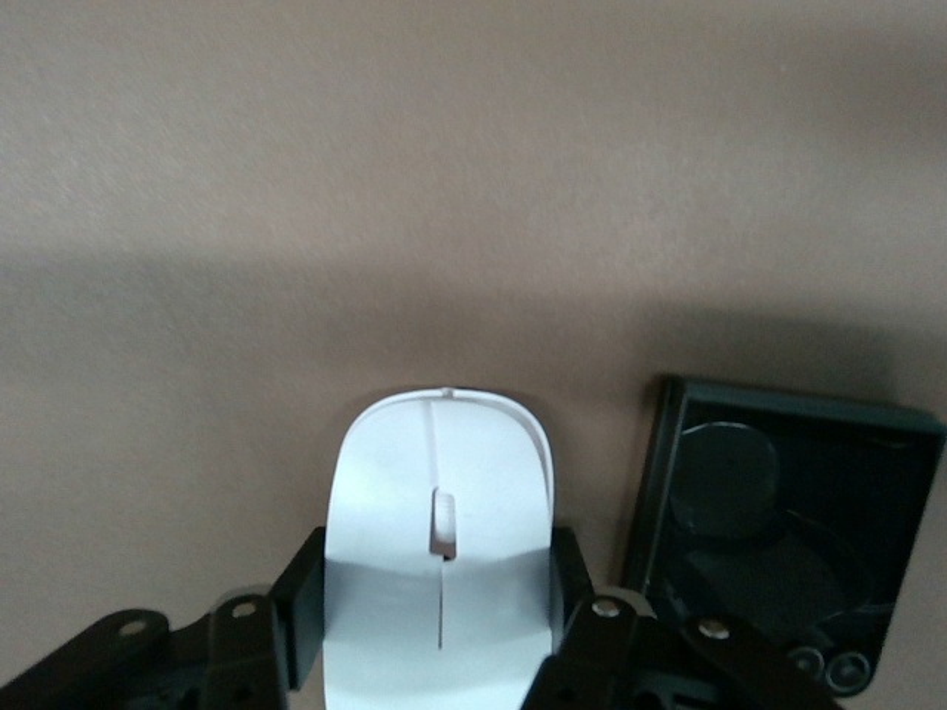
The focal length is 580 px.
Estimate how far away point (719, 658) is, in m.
0.099
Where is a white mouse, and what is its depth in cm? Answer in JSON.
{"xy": [438, 528], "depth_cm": 14.0}
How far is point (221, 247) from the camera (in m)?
0.143
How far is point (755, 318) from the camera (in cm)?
15.1
